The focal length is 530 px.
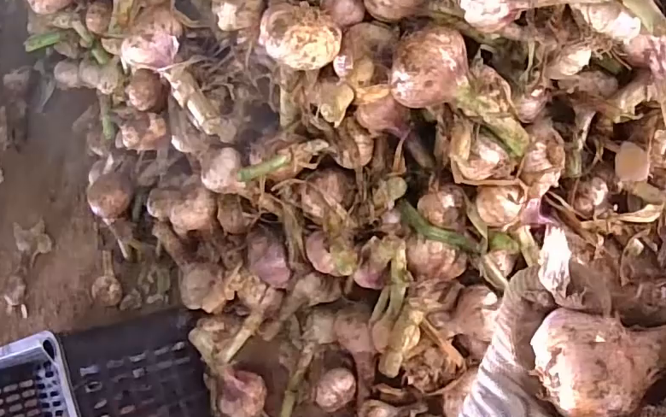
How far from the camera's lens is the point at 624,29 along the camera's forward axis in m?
0.309

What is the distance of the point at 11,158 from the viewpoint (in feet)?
2.772

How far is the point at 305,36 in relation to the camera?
0.362 meters

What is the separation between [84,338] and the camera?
0.464m

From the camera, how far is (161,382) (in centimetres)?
53.5

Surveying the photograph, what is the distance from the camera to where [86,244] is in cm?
73.3

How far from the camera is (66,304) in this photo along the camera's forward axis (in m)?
0.755
